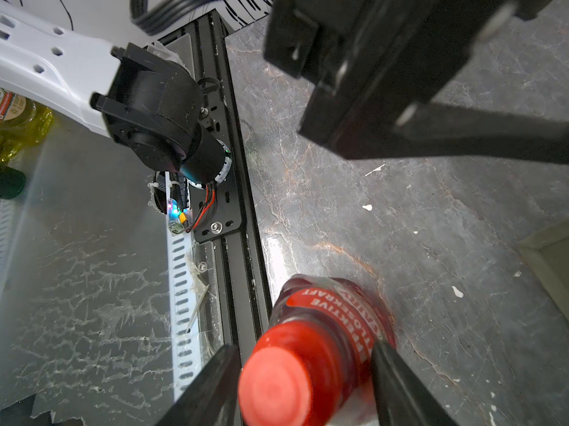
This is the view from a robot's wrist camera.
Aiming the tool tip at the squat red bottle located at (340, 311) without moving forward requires 0.6 inches to the right and 0.3 inches up.
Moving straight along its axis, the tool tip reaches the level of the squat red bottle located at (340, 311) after 0.6 inches.
